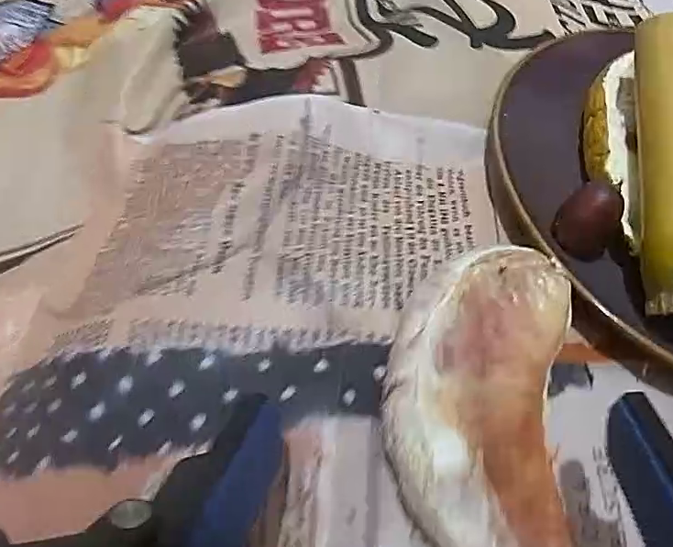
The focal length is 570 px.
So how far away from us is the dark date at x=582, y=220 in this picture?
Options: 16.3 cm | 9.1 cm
16.3 cm
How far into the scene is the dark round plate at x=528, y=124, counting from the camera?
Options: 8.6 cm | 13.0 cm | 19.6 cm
19.6 cm
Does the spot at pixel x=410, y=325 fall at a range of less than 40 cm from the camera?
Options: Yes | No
Yes
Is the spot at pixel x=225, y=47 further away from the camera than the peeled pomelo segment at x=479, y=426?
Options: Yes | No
Yes
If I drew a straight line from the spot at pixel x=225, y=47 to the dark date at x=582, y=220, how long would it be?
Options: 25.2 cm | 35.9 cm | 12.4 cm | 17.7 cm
17.7 cm
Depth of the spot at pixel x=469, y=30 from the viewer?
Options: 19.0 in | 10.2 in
10.2 in
